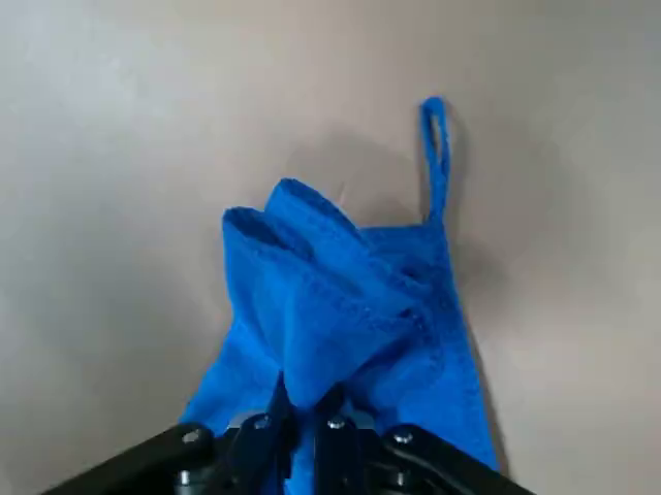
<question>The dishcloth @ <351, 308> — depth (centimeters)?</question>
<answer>Close to 12.2 cm.</answer>
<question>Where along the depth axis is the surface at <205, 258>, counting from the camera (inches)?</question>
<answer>It's 7.3 in away.</answer>
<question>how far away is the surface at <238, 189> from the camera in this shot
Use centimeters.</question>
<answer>17.3 cm, roughly.</answer>
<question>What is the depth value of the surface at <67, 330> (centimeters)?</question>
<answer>21.4 cm from the camera.</answer>
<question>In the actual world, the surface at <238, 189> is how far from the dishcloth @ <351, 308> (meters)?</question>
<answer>Just about 0.082 m.</answer>
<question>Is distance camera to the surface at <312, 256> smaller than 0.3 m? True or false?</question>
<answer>true</answer>
